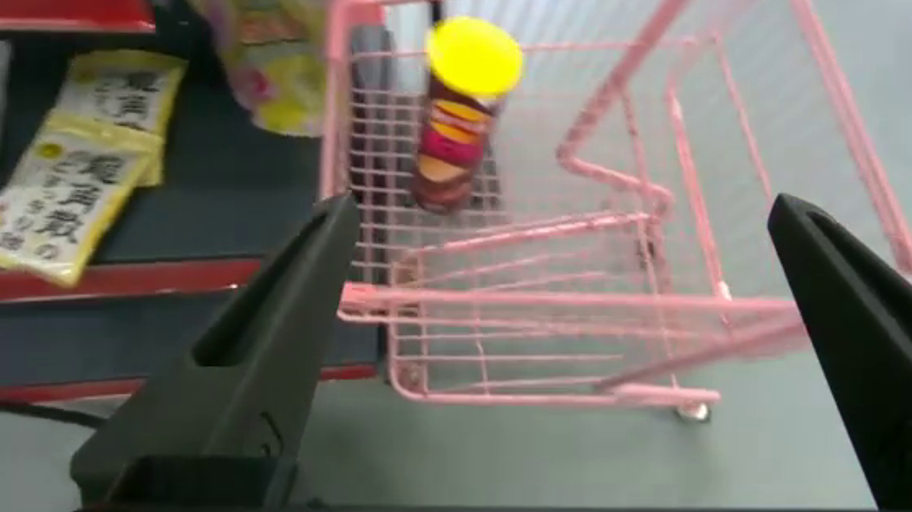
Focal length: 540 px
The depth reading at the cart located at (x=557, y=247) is 1.16 m.
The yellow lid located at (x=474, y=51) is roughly 0.07 m across.
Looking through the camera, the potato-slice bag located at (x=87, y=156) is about 0.61 m away.
